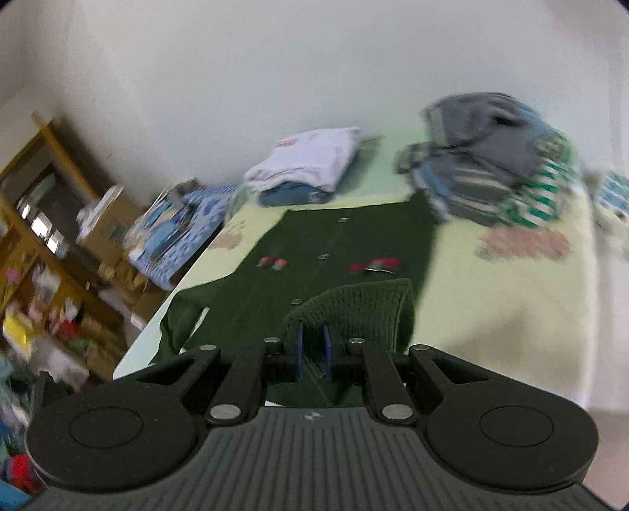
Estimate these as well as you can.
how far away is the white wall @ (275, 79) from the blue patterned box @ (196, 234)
0.51 metres
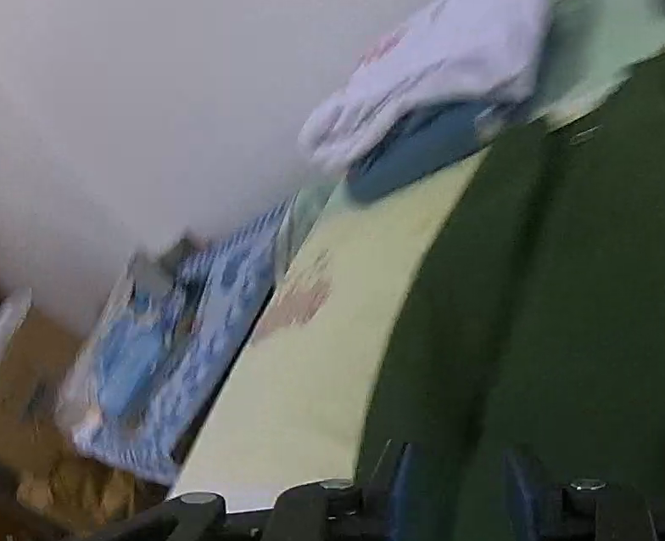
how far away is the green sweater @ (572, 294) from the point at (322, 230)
0.40 metres
